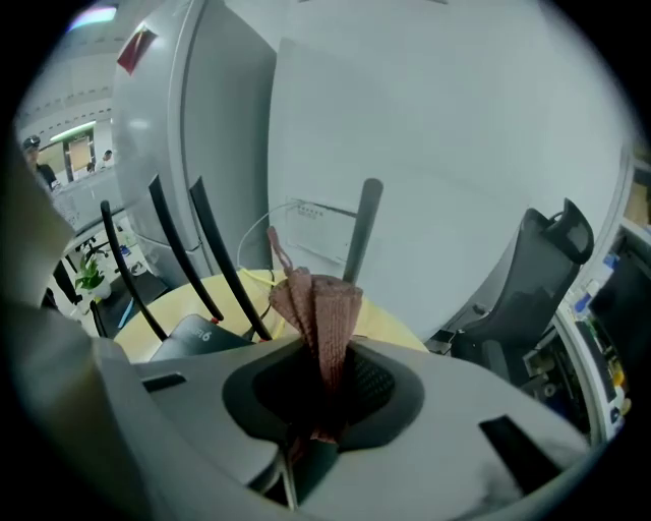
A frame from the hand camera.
(1) How far is the cloth located at column 322, row 306 away from the router located at column 190, row 336?
Solution: ~20.1 cm.
(2) Which one is more distant from the lens: the spot at pixel column 379, row 130 or the spot at pixel column 242, row 206?
Solution: The spot at pixel column 242, row 206.
(3) How much farther from the viewer is the spot at pixel column 447, row 192 than the router located at column 190, row 336?
Solution: ~20.5 cm.
(4) For the spot at pixel column 448, row 143 and the cloth located at column 322, row 306, how much farther from the camera is the first?
Solution: ~20.5 cm.
(5) Is the spot at pixel column 296, row 226 farther from the camera than the spot at pixel column 334, row 180?
Solution: Yes.
(6) please estimate depth for the spot at pixel column 334, row 116
Solution: ~35.0 cm.
